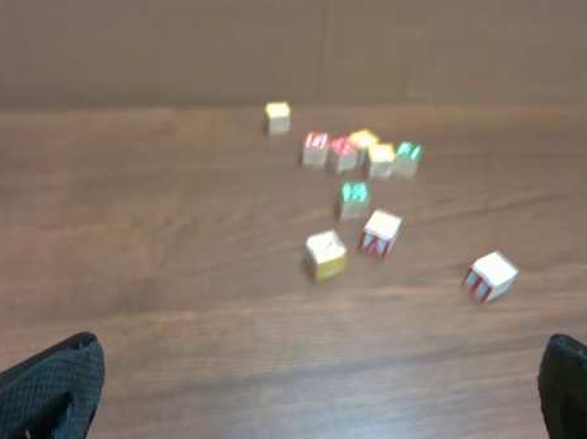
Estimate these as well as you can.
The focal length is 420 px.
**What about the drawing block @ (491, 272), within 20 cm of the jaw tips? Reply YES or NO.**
NO

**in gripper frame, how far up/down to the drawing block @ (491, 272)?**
16.0 cm down

